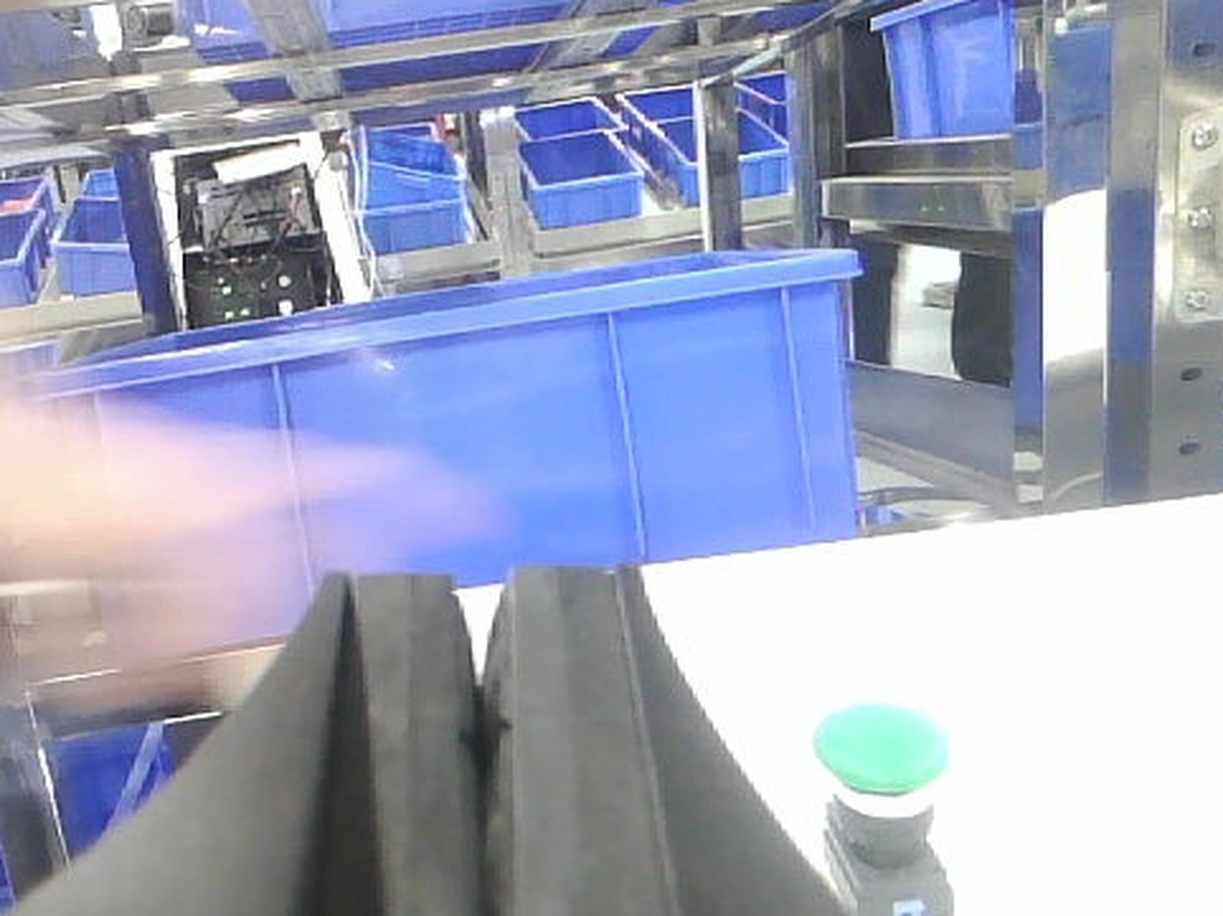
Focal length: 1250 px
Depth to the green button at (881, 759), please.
~352 millimeters
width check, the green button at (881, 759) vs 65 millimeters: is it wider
no
